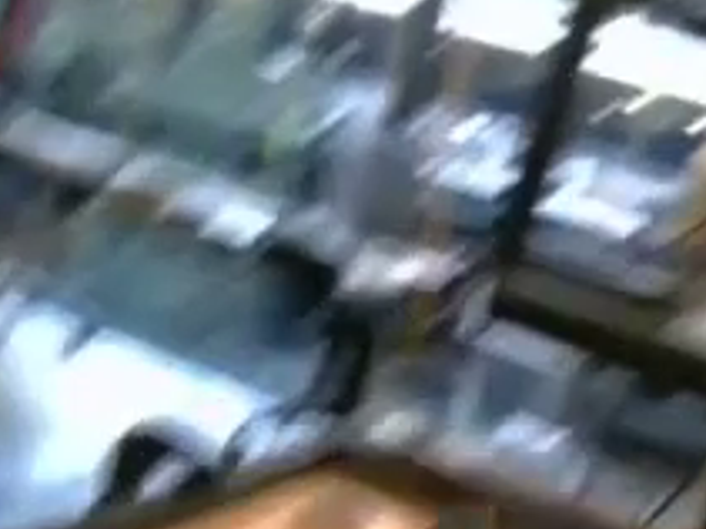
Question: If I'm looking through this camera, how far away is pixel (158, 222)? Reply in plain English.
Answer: Its depth is about 2.44 m.

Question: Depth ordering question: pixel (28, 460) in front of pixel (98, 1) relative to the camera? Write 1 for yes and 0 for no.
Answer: 1

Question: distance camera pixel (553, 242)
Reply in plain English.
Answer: Roughly 1.28 m from the viewpoint.

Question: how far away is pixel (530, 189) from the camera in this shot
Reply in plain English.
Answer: Around 1.25 m.

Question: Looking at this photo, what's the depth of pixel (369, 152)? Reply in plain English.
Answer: The camera is 3.77 m from pixel (369, 152).

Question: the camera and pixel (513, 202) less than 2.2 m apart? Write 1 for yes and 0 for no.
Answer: 1

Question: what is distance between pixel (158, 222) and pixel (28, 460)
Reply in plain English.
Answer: About 1.13 m.

